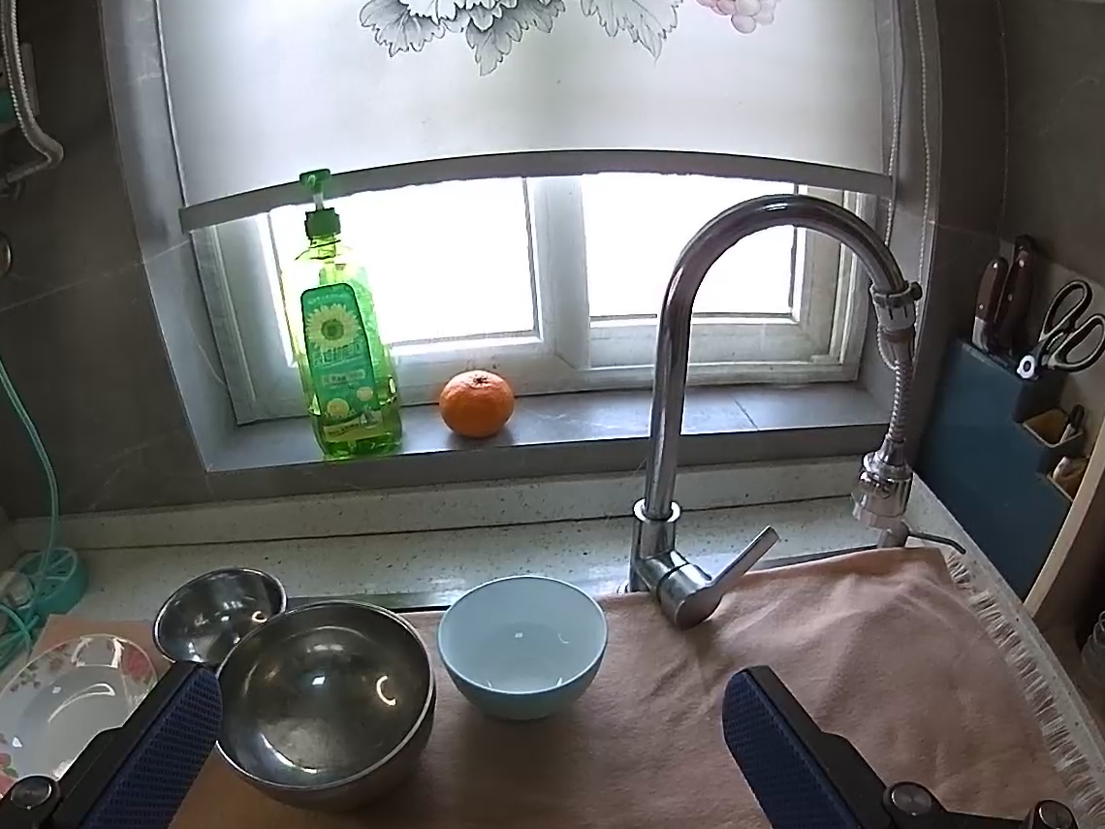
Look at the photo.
For a viewer looking at a mirror reflection of this photo, which item sits on the left-hand side, the green soap bottle seen at (329, 302) or the tall chrome faucet? the tall chrome faucet
Counting sideways only, which of the green soap bottle seen at (329, 302) or the tall chrome faucet sits farther from the right side of the frame? the green soap bottle
